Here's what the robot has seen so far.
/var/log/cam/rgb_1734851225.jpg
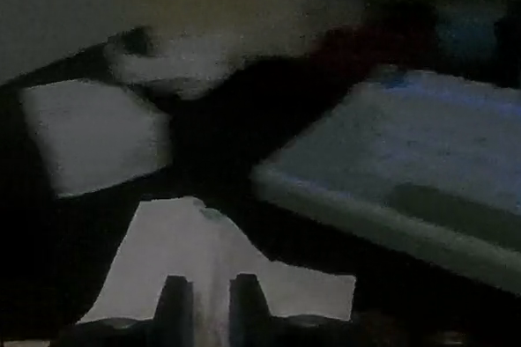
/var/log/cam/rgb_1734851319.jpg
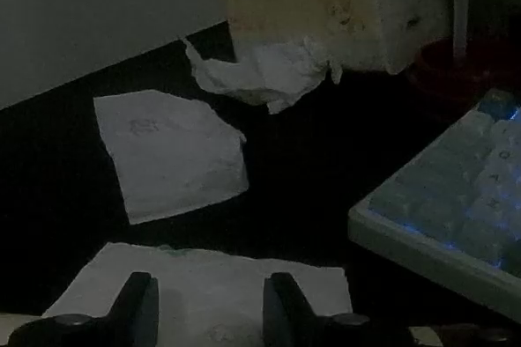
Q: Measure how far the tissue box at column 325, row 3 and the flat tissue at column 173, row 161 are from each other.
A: Approx. 0.159 metres
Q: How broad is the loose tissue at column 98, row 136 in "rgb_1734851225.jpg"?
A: Approx. 0.079 metres
